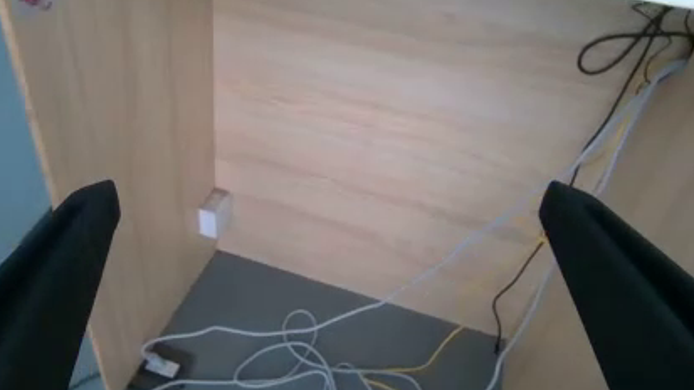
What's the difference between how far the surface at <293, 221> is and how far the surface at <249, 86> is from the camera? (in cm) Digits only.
19.0
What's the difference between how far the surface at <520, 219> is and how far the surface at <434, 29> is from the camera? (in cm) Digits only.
18.3
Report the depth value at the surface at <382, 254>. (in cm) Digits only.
126.6
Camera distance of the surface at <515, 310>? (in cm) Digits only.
123.4
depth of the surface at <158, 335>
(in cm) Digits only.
119.3
